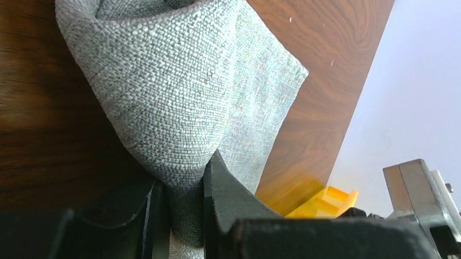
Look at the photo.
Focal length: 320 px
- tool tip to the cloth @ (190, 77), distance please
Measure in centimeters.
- About 7 centimeters.
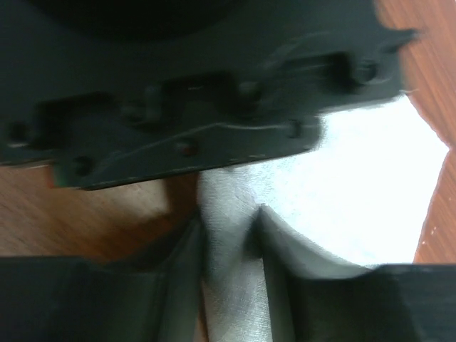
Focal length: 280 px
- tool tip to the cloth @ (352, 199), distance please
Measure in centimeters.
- About 11 centimeters.
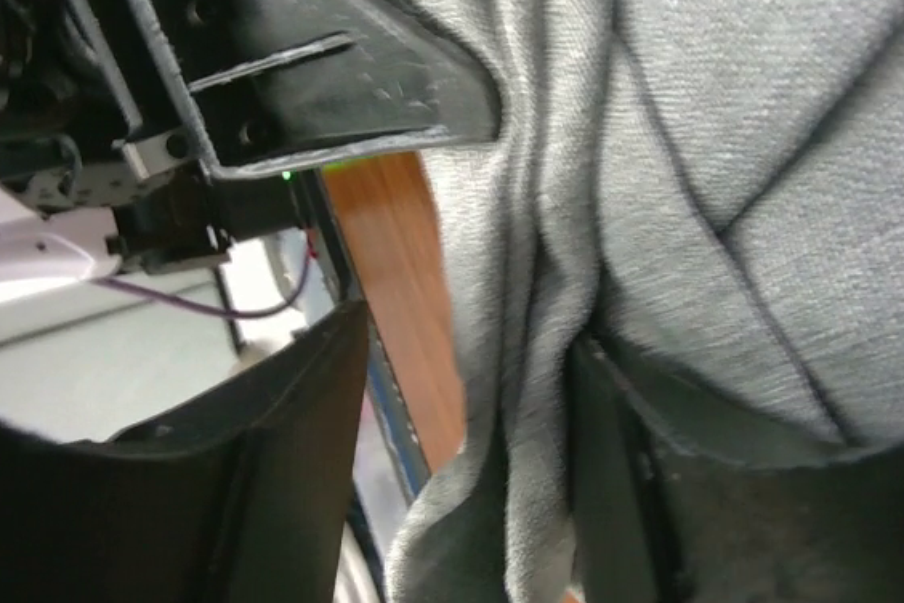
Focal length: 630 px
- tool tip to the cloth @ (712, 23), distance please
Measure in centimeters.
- About 9 centimeters.
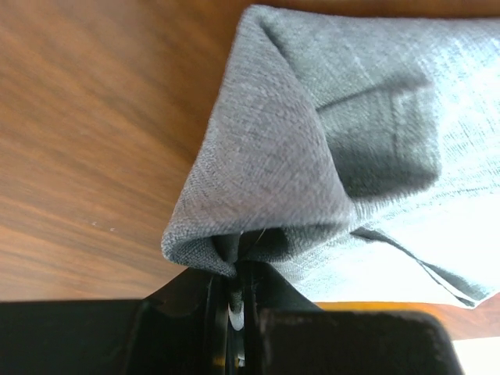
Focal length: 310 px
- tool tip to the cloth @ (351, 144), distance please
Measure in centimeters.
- About 7 centimeters.
